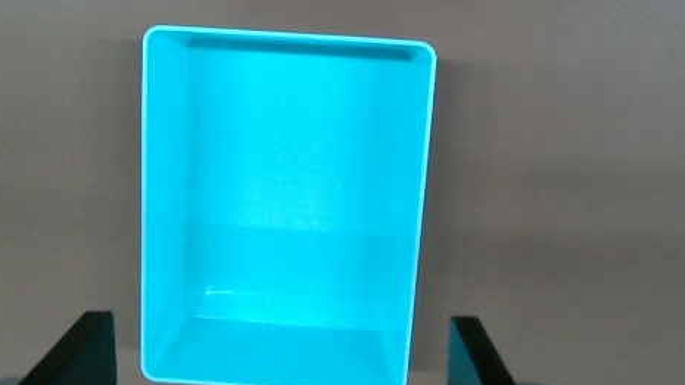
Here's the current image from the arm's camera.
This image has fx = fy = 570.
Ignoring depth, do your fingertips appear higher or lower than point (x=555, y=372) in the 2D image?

Higher.

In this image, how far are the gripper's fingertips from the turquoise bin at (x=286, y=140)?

411 mm.

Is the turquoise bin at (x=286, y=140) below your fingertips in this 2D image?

No.

